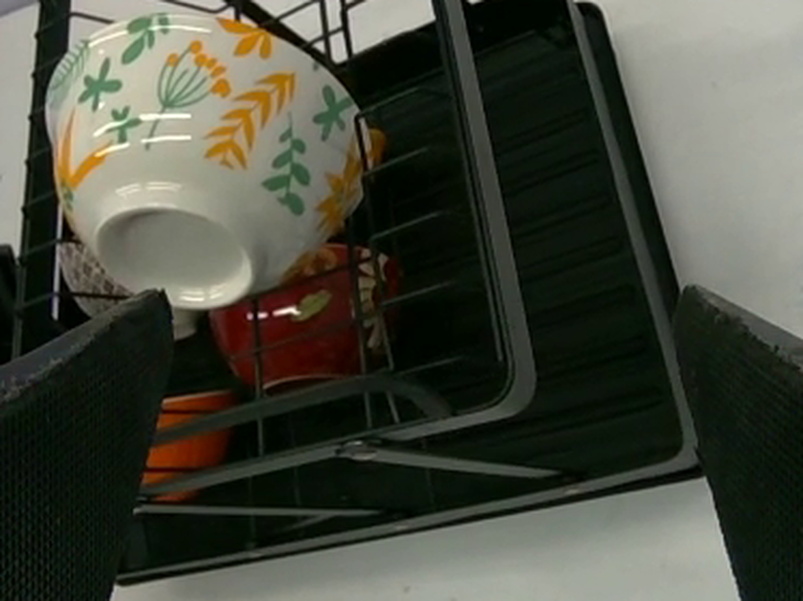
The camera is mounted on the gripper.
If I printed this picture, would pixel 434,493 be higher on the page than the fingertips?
no
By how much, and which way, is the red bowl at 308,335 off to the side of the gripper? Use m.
left by 0.063 m
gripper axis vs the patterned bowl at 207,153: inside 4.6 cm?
no
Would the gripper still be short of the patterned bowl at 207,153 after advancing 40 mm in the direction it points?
yes
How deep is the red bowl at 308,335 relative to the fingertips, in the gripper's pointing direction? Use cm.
~14.0 cm
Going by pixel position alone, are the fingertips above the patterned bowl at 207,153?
no
